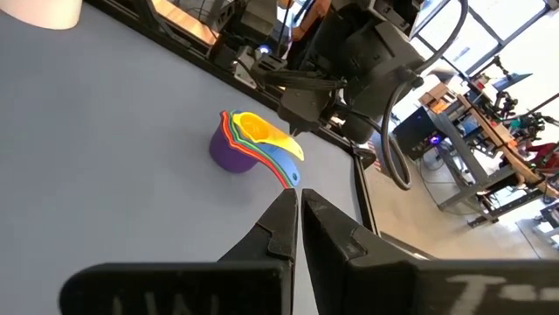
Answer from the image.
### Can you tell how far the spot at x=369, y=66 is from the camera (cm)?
around 27 cm

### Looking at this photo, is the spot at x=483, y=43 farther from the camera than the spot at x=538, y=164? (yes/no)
yes

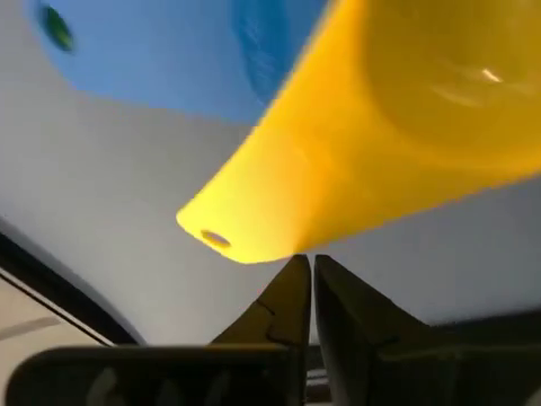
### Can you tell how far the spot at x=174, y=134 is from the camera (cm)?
around 17 cm

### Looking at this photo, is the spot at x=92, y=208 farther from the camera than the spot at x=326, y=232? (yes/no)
yes

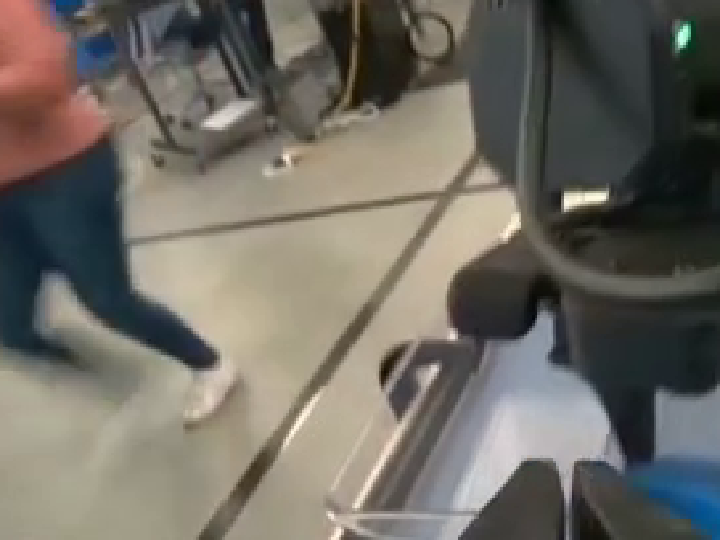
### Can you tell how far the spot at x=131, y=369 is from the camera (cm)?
around 307 cm

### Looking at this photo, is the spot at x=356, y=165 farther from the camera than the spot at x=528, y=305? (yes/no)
yes

